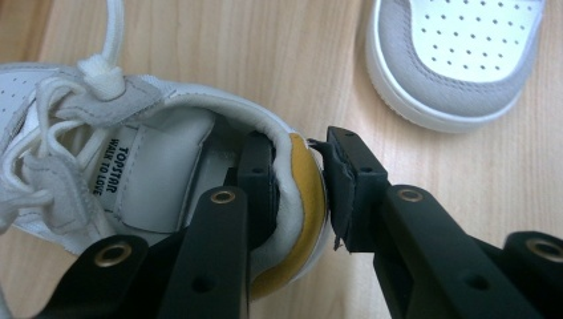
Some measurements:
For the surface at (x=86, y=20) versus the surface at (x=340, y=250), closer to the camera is the surface at (x=340, y=250).
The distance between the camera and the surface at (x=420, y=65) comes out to 125 mm.
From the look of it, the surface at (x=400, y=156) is 147 mm from the camera.
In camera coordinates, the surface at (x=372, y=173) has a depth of 80 mm.
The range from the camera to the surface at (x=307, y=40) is 160 mm.
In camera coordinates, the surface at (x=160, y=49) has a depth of 164 mm.
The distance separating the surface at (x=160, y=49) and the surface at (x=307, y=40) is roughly 84 mm.
